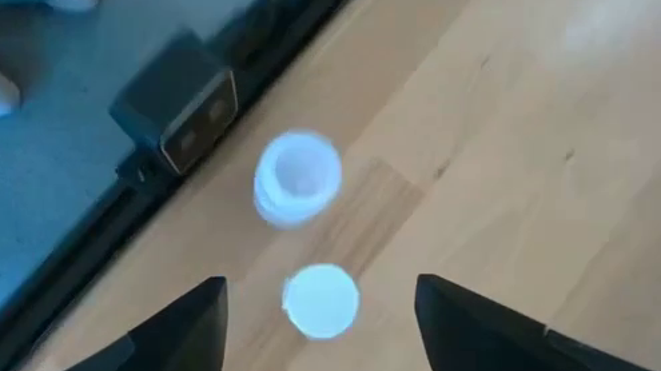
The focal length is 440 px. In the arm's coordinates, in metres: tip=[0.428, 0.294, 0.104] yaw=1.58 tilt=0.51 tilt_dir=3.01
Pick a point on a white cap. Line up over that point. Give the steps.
White cap: at (319, 292)
Where the gripper would land: (307, 296)
Gap right in the image: about 0.004 m
Gap up in the image: about 0.001 m
Image right, in the arm's axes = (cos(yaw), sin(yaw)) = (cos(1.58), sin(1.58)) = (-0.009, 1.000)
Image up, in the arm's axes = (-sin(yaw), cos(yaw)) = (-1.000, -0.009)
Move = gap right * image right + gap up * image up = 0.004 * (-0.009, 1.000) + 0.001 * (-1.000, -0.009) = (-0.001, 0.004) m
Goal = tip + move = (0.428, 0.294) + (-0.001, 0.004) = (0.427, 0.298) m
Length of the move = sqrt((-0.001)^2 + 0.004^2) = 0.004 m
Lined up before the move (within 0.02 m)? 0.004 < 0.02, so yes
